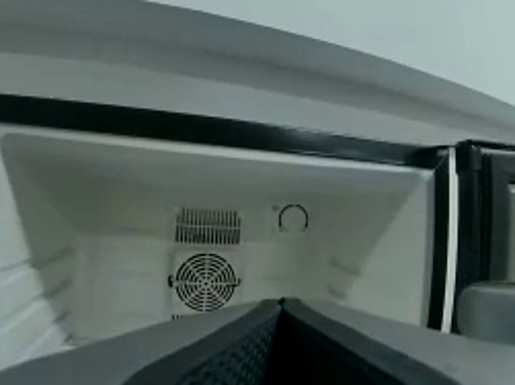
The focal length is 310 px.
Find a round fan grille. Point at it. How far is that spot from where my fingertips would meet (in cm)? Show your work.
Where the fingertips would meet: at (293, 296), depth ≈ 11.0 cm
Round fan grille: at (206, 281), depth ≈ 38.9 cm
Forward = object depth - fingertip depth = 38.9 - 11.0 = 27.9 cm
Right of the fingertips ≈ -9.5 cm
Down from the fingertips ≈ 11.6 cm
Total distance = sqrt(forward^2 + right^2 + down^2) = sqrt(27.9^2 + (-9.5)^2 + 11.6^2) = 31.7 cm
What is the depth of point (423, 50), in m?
0.625
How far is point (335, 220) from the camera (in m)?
0.410
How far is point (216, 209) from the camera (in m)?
0.410
